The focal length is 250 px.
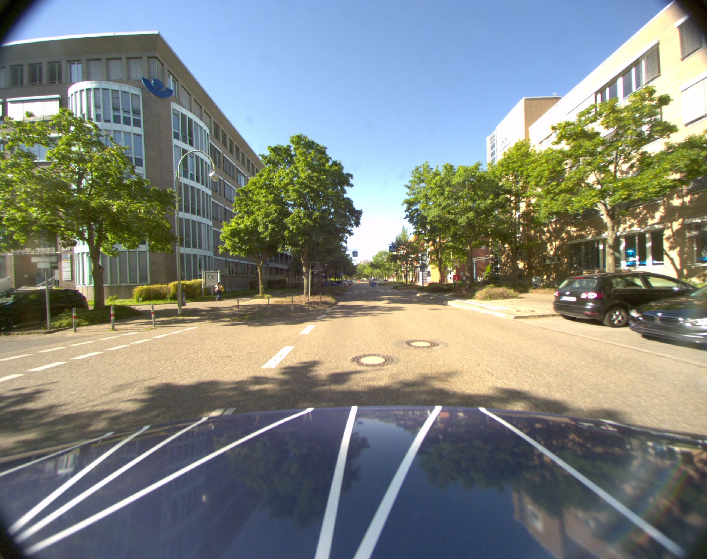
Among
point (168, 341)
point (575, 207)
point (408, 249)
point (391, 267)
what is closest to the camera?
point (168, 341)

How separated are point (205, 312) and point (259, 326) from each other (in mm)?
6075

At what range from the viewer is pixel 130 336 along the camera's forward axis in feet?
29.2

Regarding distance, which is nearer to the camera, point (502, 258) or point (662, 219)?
point (662, 219)

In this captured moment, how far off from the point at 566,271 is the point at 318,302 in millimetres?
21699

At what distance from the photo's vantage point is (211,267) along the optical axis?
28.4 metres

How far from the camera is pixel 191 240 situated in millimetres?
25523

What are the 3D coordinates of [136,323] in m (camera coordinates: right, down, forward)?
(-9.98, 1.88, 11.34)

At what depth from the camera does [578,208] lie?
466 inches

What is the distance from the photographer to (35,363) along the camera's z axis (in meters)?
5.82

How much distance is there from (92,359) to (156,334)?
341cm

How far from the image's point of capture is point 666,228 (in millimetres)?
14634

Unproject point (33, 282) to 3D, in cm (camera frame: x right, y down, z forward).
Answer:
(-3119, 5, 2413)

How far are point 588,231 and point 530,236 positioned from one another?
20.4ft

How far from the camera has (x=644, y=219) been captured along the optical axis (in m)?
15.8

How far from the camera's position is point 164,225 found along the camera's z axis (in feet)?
44.9

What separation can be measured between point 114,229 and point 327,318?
1052 cm

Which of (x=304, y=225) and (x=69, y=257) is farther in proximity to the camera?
(x=69, y=257)

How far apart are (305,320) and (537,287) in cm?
2237

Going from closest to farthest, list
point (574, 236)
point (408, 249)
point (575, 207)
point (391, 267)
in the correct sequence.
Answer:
point (575, 207)
point (574, 236)
point (408, 249)
point (391, 267)

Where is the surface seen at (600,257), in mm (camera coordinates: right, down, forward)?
(18610, -1868, 18785)

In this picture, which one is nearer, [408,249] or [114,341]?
[114,341]

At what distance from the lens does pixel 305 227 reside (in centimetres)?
1543
